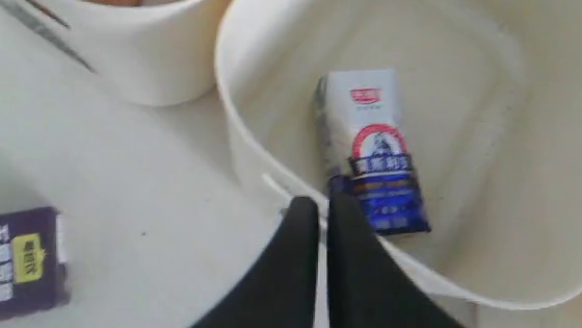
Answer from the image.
Question: You're trying to reach the dark purple carton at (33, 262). Move left or right?
Answer: Left, that's it.

Question: Tell me whether the jaws would still fall short of the dark purple carton once pushed 30cm along their axis. Answer yes or no.
Answer: No.

Question: by how far is the dark purple carton above or below the gripper axis in the wrist cam image
(Unit: centimetres)
Answer: 10cm down relative to the gripper axis.

